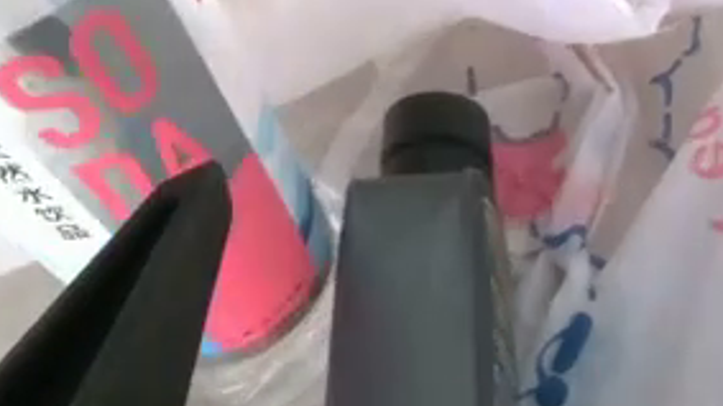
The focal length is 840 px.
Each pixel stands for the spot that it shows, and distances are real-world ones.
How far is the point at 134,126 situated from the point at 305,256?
0.062 meters

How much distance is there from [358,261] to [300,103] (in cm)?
10.8

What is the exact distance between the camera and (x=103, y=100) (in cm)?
12.3

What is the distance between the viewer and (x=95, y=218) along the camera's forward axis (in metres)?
0.139

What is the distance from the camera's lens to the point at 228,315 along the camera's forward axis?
0.174 metres

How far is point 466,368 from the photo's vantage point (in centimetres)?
14.4

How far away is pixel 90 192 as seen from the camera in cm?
13.5

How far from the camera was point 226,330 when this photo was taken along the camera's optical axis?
0.179 meters

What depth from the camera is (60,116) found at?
12.2 cm

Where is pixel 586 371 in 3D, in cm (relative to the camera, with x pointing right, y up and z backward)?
(4.5, -3.4, -16.2)

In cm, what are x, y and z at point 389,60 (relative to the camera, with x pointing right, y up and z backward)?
(0.9, 4.3, -25.7)

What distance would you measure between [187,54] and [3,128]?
2.7 centimetres

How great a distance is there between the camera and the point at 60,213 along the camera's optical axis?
139mm

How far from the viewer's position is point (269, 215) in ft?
0.533

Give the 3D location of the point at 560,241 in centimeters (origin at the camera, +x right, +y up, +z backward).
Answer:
(4.8, -0.9, -19.7)
